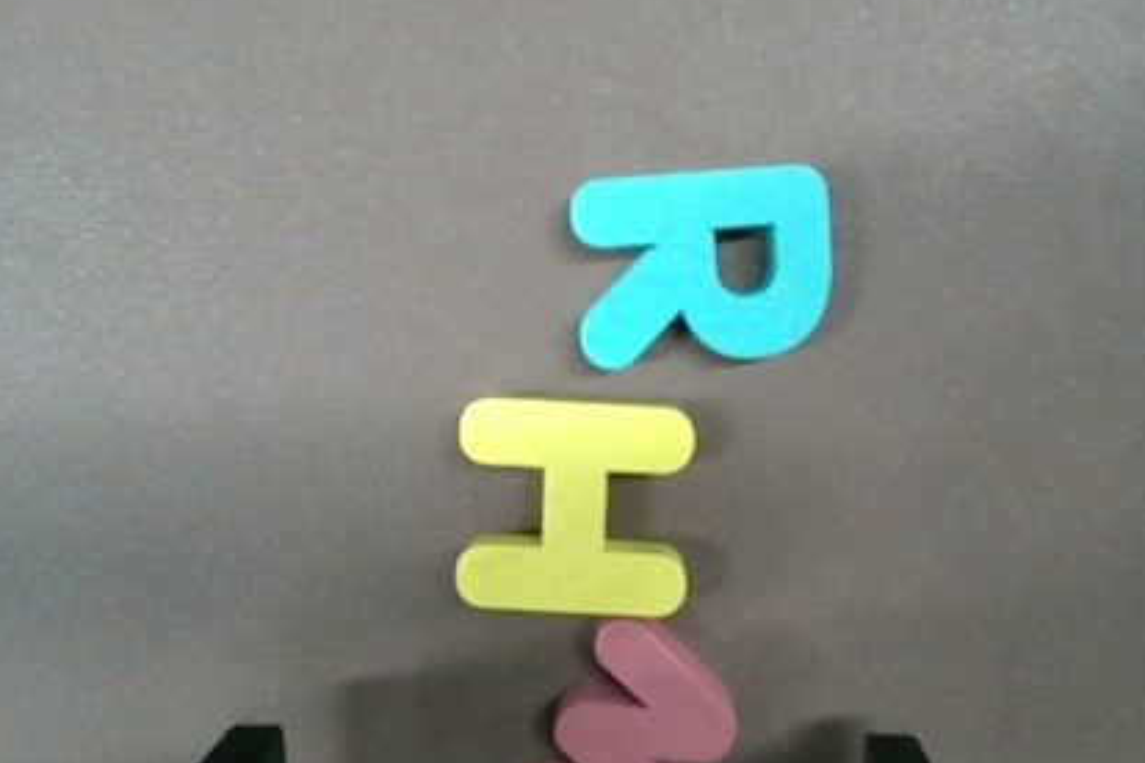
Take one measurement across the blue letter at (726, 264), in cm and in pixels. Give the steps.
True size: about 2.7 cm
Edge pixels: (625, 272), (831, 256)
Apparent size = sqrt((831 - 625)^2 + (272 - 256)^2) = 207 px
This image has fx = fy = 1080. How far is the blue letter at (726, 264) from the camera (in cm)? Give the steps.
Distance = focal length * true size / apparent size = 1080 * 2.7 / 207 = 14.1 cm
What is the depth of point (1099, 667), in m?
0.156
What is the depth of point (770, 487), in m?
0.154
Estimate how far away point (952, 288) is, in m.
0.149
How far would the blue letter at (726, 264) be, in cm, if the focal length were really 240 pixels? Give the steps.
Distance = focal length * true size / apparent size = 240 * 2.7 / 207 = 3.1 cm
